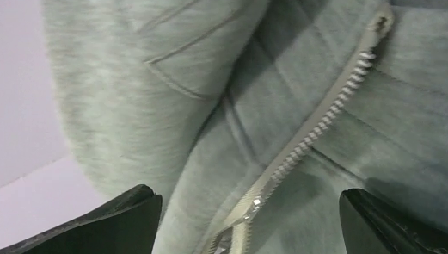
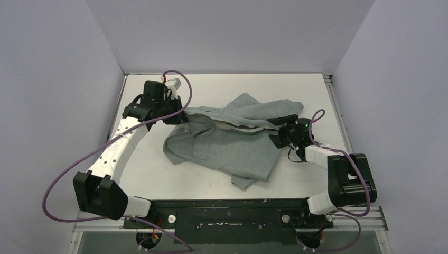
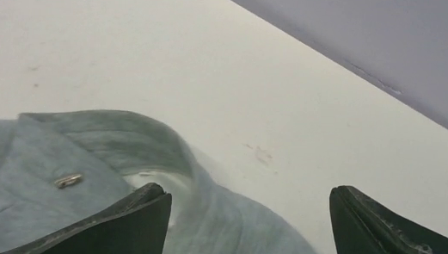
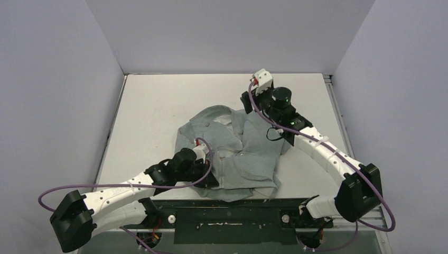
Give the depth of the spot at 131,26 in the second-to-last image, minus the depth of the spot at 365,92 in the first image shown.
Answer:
42.9 cm
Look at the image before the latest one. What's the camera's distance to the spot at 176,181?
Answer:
41.3 cm
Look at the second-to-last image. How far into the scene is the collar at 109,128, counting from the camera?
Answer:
40.1 cm
